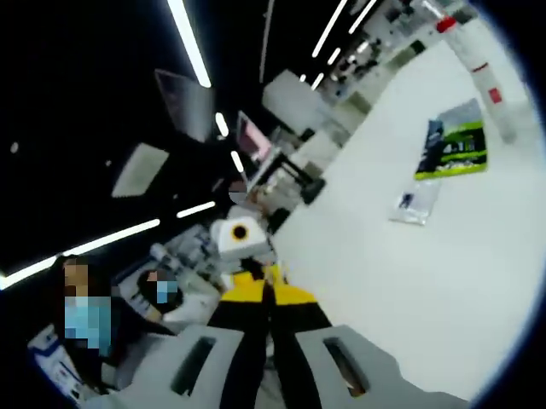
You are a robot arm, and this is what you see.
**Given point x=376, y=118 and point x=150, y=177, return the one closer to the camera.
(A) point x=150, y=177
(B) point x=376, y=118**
B

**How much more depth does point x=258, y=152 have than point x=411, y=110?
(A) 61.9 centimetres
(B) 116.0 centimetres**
A

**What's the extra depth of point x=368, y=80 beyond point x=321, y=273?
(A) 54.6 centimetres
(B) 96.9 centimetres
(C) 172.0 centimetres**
C

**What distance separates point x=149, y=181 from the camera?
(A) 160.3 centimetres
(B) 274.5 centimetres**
B

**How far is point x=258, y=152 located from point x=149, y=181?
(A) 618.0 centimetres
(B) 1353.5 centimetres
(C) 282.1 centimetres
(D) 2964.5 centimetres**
C

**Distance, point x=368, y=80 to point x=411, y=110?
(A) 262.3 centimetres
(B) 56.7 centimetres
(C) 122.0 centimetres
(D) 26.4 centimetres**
A

